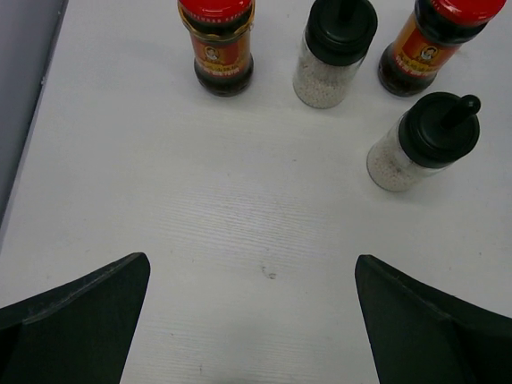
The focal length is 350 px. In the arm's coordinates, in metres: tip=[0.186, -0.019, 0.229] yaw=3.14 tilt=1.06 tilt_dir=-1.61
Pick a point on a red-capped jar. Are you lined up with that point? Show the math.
Red-capped jar: at (218, 24)
Spot straight below the gripper: (249, 274)
Gap right in the image ≈ -0.026 m
Gap up in the image ≈ 0.192 m
Image right, in the arm's axes = (cos(yaw), sin(yaw)) = (cos(3.14), sin(3.14)) = (-1.000, 0.002)
Image up, in the arm's axes = (-sin(yaw), cos(yaw)) = (-0.002, -1.000)
Move = gap right · image right + gap up · image up = -0.026 · (-1.000, 0.002) + 0.192 · (-0.002, -1.000) = (0.026, -0.192) m
New position = tip + move = (0.186, -0.019) + (0.026, -0.192) = (0.212, -0.211) m
Distance to move = √(0.026² + (-0.192)²) = 0.194 m
Lined up (within 0.02 m)? 0.194 ≥ 0.02, so no
